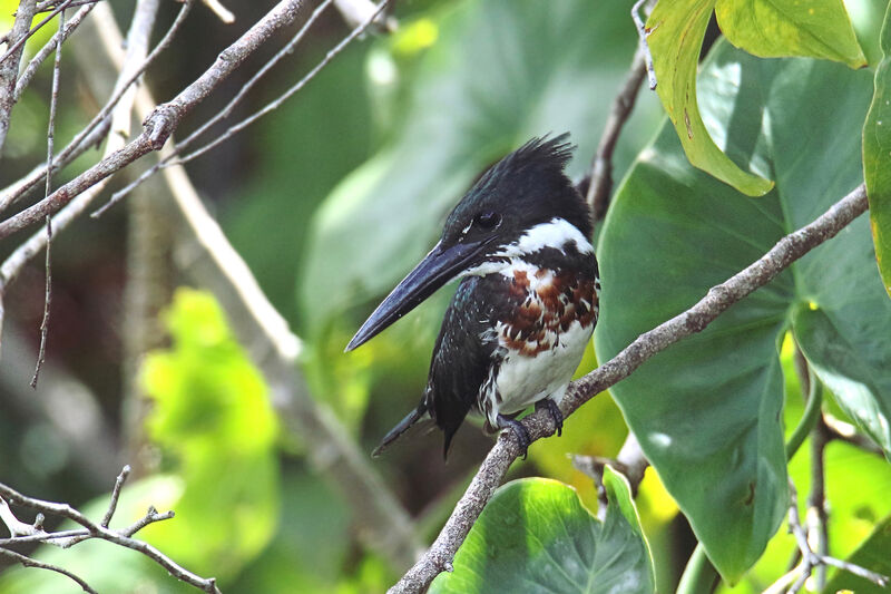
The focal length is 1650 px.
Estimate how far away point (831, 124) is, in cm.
73.4
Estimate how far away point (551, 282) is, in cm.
75.1
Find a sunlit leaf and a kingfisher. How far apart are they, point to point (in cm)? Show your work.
Sunlit leaf: at (711, 244), depth: about 73.9 cm
Kingfisher: at (503, 297), depth: about 76.1 cm
Difference in the image plane: about 9.5 cm
Depth difference = 76.1 - 73.9 = 2.2 cm
Straight-line distance = sqrt(difference in the image plane^2 + depth difference^2) = sqrt(9.5^2 + 2.2^2) = 9.8 cm
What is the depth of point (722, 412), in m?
0.727
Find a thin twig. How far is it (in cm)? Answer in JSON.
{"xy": [622, 371], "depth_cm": 65.9}
